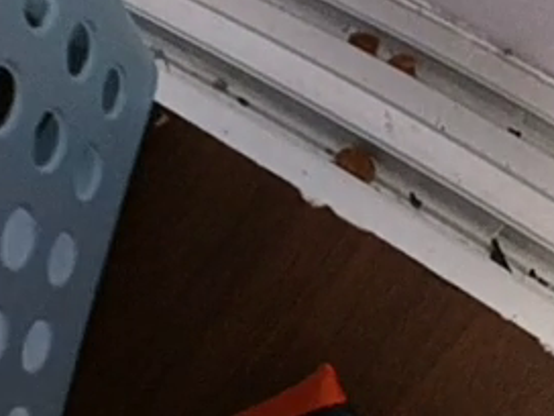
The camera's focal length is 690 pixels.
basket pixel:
x=11, y=209
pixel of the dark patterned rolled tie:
can't see any dark patterned rolled tie
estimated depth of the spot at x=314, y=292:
122 mm
